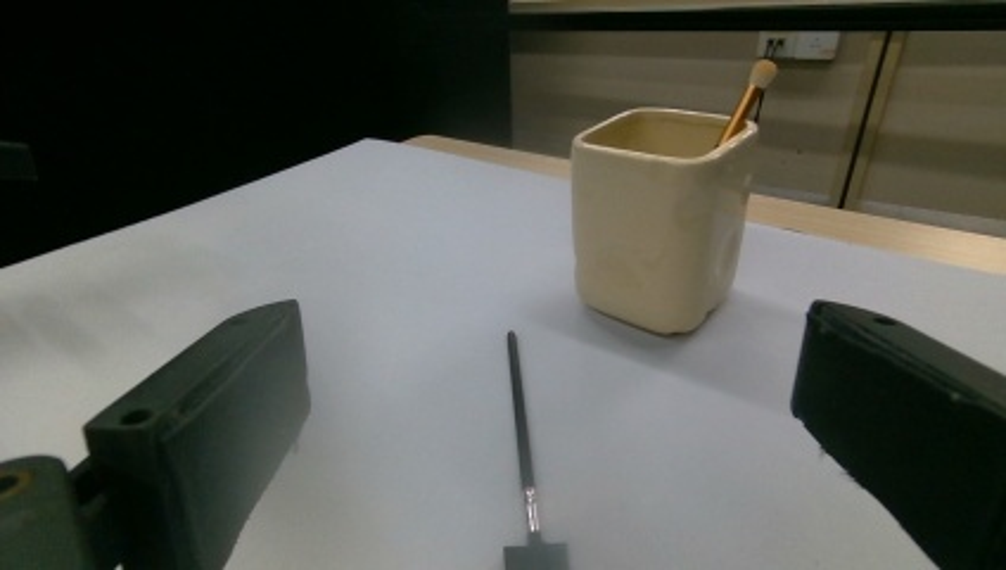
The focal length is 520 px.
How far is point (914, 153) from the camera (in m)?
1.18
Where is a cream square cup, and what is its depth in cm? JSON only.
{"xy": [660, 184], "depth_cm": 24.9}
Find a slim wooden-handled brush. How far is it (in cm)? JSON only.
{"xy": [762, 72], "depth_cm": 26.9}
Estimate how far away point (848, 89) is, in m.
1.20
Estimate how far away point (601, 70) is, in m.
1.55
